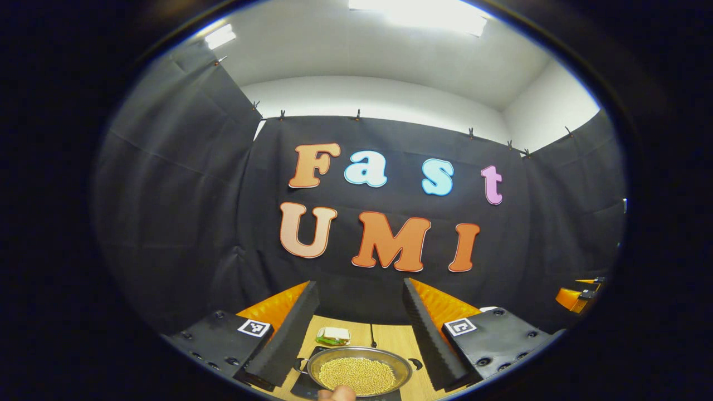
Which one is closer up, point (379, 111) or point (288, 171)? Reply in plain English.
Point (288, 171) is closer to the camera.

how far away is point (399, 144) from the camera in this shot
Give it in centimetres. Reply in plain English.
It's roughly 84.4 centimetres from the lens.

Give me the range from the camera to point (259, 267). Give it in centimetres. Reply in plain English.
About 83.9 centimetres from the camera.

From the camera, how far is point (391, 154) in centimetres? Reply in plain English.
Roughly 82.9 centimetres.

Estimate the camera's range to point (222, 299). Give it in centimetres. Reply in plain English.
58.3 centimetres, roughly.

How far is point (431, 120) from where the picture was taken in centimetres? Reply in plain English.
That's 141.2 centimetres.

